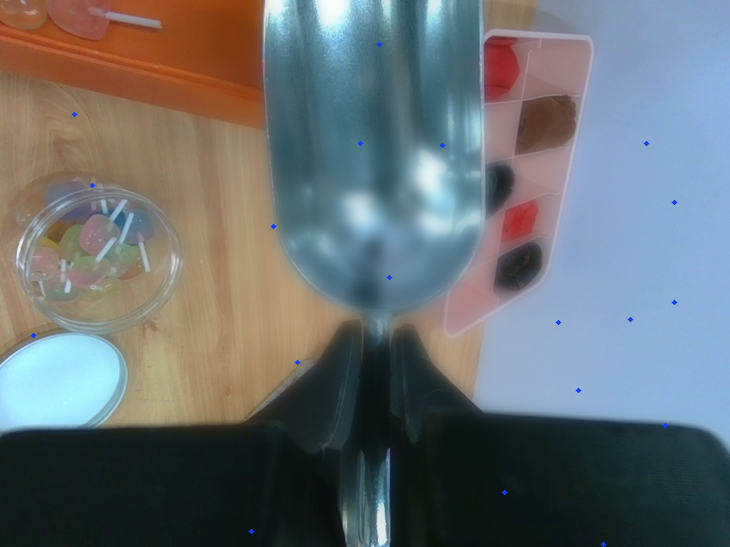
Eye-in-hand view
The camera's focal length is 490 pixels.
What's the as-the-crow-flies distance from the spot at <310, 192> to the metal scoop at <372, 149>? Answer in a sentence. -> I get 1.9 cm.
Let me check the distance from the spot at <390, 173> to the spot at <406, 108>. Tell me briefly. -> About 1.6 cm, straight-line.
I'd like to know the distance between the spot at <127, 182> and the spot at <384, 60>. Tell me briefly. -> About 26.0 cm, straight-line.
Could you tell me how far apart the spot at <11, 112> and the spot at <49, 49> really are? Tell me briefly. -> Just about 8.1 cm.
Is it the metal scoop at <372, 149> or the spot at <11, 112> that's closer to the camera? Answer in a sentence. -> The closer one is the metal scoop at <372, 149>.
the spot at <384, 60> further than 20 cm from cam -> No
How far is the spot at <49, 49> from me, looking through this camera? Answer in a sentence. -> The camera is 21.1 cm from the spot at <49, 49>.
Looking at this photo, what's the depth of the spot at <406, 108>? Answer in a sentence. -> The camera is 12.1 cm from the spot at <406, 108>.
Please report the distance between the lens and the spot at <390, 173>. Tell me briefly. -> Roughly 12.4 cm.
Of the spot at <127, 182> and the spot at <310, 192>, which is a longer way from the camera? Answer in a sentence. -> The more distant is the spot at <127, 182>.
